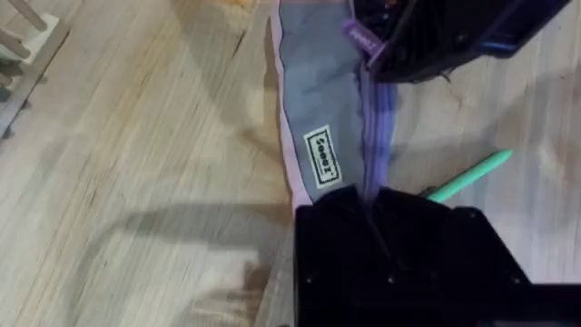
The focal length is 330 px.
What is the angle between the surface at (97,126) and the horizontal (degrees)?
0 deg
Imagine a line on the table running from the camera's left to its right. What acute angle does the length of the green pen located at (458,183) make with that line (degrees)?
30 deg
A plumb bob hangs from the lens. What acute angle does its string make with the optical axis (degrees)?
16 deg
